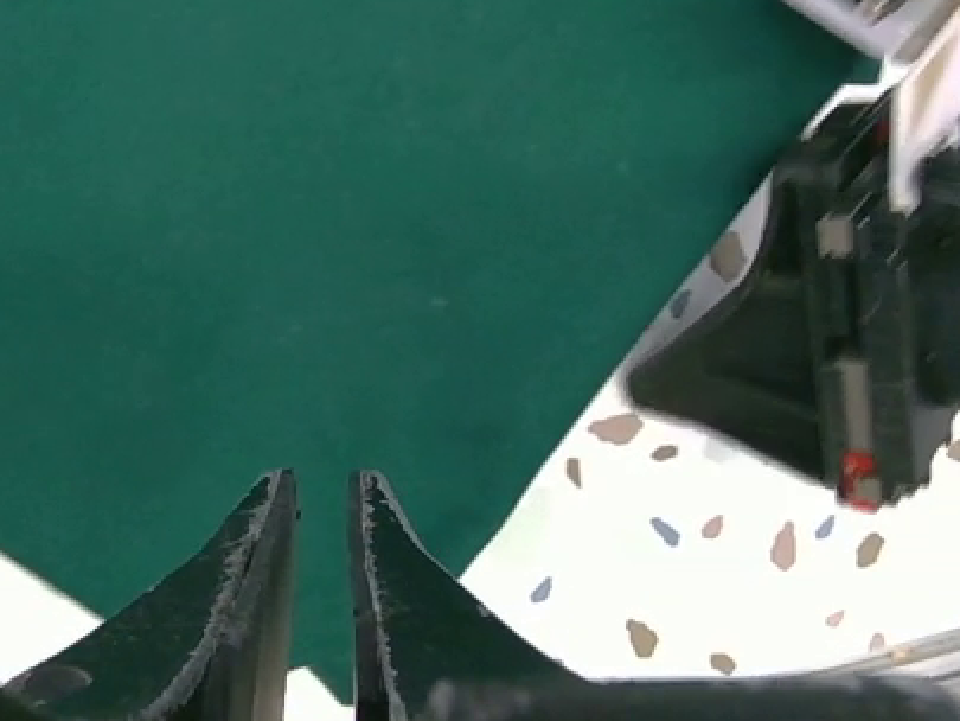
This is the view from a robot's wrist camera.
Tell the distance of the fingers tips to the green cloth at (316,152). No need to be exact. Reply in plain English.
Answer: The straight-line distance between the gripper tips and the green cloth is 0.12 m.
